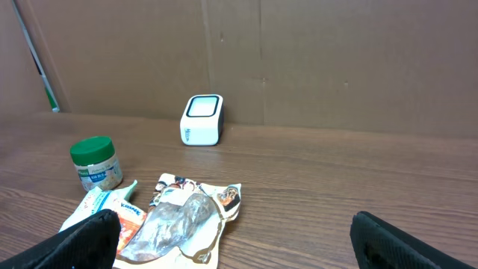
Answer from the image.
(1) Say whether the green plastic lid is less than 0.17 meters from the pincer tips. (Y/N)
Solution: N
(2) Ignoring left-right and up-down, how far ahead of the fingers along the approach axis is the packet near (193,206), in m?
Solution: 0.193 meters
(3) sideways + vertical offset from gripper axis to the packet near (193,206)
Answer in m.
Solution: left: 0.062 meters and down: 0.162 meters
